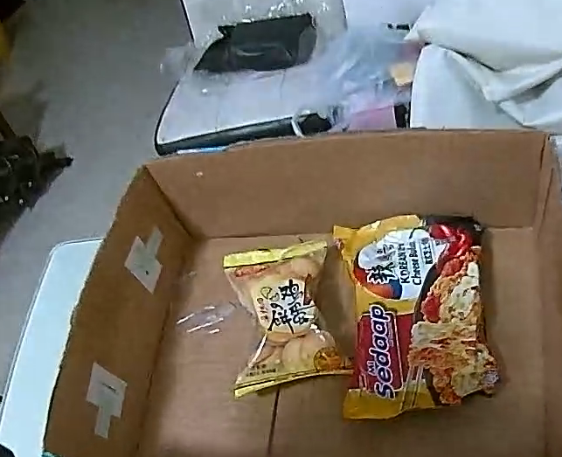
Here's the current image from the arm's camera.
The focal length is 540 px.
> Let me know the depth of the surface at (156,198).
Approx. 18.6 inches.
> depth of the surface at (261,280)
Approx. 16.7 inches.
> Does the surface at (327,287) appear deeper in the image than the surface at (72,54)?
Nope.
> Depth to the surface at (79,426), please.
Approx. 14.0 inches.
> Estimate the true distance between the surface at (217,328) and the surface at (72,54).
Approx. 107.3 inches.
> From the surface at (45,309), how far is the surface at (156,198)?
Approx. 8.0 inches.
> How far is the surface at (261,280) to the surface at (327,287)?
Approx. 2.3 inches.
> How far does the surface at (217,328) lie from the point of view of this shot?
Approx. 17.8 inches.
